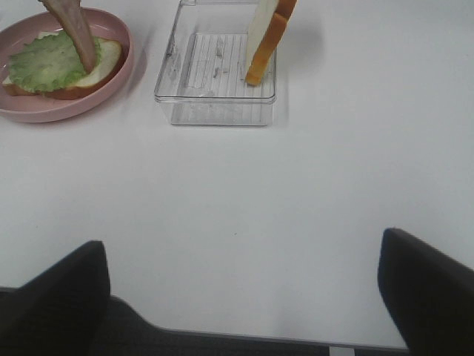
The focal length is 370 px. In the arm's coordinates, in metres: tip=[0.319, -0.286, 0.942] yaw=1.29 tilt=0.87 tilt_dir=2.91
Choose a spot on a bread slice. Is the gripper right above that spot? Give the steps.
Bread slice: pixel (267, 27)
Spot straight below the gripper: (245, 326)
Gap right in the image ≈ 0.029 m
Gap up in the image ≈ 0.282 m
Image right, in the arm's axes = (cos(yaw), sin(yaw)) = (cos(1.29), sin(1.29)) = (0.277, 0.961)
Image up, in the arm's axes = (-sin(yaw), cos(yaw)) = (-0.961, 0.277)
Move = gap right × image right + gap up × image up = 0.029 × (0.277, 0.961) + 0.282 × (-0.961, 0.277) = (-0.263, 0.106) m
Goal = tip + move = (0.319, -0.286) + (-0.263, 0.106) = (0.056, -0.180) m
Distance to move = √((-0.263)² + 0.106²) = 0.284 m
Lined up (within 0.02 m)? 0.284 ≥ 0.02, so no
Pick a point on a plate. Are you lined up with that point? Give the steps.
Plate: pixel (24, 109)
Spot straight below the gripper: (245, 326)
Gap right in the image ≈ -0.261 m
Gap up in the image ≈ 0.246 m
Image right, in the arm's axes = (cos(yaw), sin(yaw)) = (cos(1.29), sin(1.29)) = (0.277, 0.961)
Image up, in the arm's axes = (-sin(yaw), cos(yaw)) = (-0.961, 0.277)
Move = gap right × image right + gap up × image up = -0.261 × (0.277, 0.961) + 0.246 × (-0.961, 0.277) = (-0.309, -0.183) m
Goal = tip + move = (0.319, -0.286) + (-0.309, -0.183) = (0.010, -0.469) m
Distance to move = √((-0.309)² + (-0.183)²) = 0.359 m
Lined up (within 0.02 m)? 0.359 ≥ 0.02, so no
